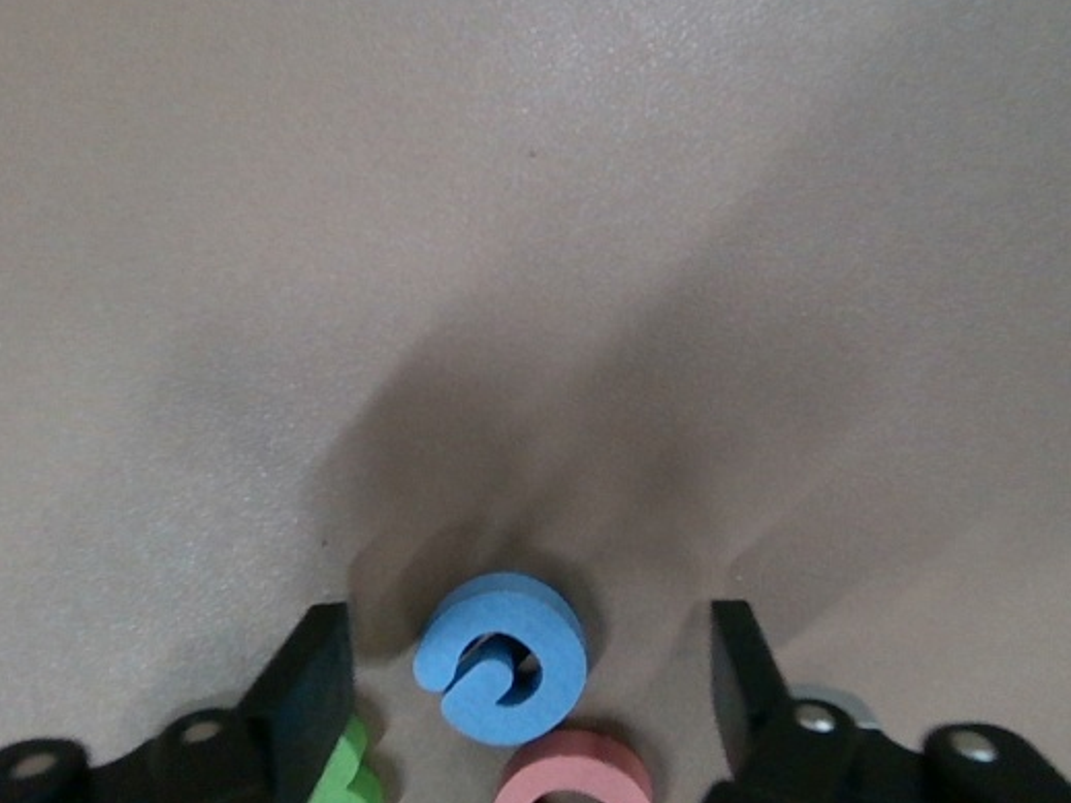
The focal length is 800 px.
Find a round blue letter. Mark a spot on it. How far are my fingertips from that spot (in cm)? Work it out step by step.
Where the fingertips would meet: pixel (529, 630), depth: about 16.4 cm
Round blue letter: pixel (504, 657), depth: about 15.6 cm
Forward = object depth - fingertip depth = 15.6 - 16.4 = -0.8 cm
Right of the fingertips: about -0.4 cm
Down from the fingertips: about 0.3 cm
Straight-line distance = sqrt(forward^2 + right^2 + down^2) = sqrt((-0.8)^2 + (-0.4)^2 + 0.3^2) = 0.9 cm
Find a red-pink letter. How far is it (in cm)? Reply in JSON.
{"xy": [572, 785], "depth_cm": 15.8}
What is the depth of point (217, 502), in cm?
15.5
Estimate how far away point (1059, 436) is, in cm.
15.1
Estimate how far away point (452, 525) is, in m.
0.155
